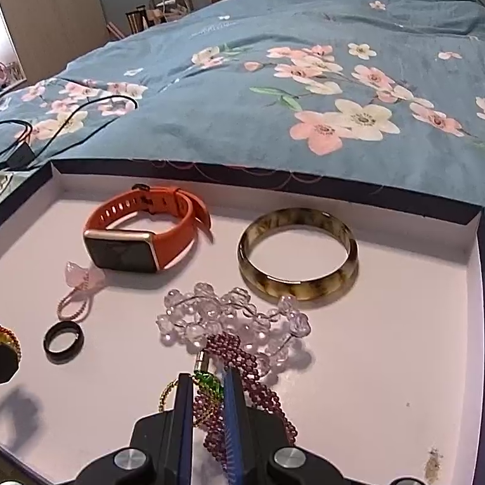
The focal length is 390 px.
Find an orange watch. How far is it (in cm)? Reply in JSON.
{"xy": [144, 252], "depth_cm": 19.7}
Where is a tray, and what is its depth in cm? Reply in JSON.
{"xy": [394, 389], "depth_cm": 14.1}
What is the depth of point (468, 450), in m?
0.112
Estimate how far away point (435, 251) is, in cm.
18.1
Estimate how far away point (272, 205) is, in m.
0.217
